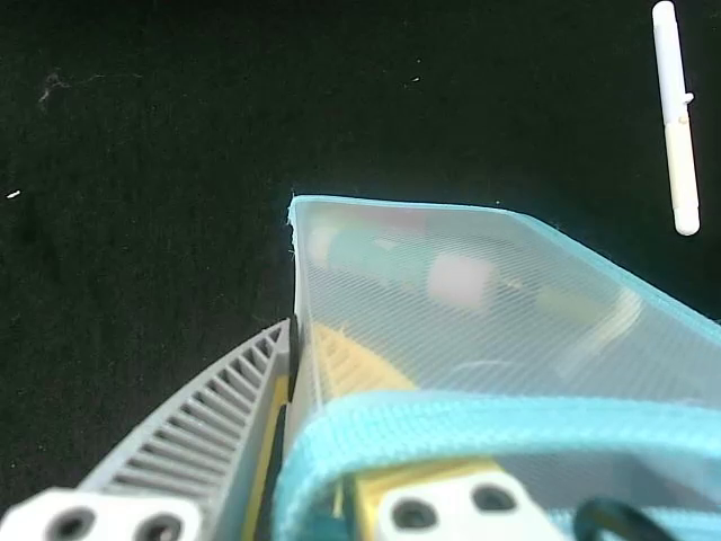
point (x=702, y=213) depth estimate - 29 cm.
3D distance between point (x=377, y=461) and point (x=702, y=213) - 29 cm.
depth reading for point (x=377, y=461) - 8 cm.
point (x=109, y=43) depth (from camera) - 31 cm.
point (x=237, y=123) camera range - 30 cm.
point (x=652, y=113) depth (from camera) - 30 cm.
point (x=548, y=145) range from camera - 30 cm.
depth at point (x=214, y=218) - 29 cm.
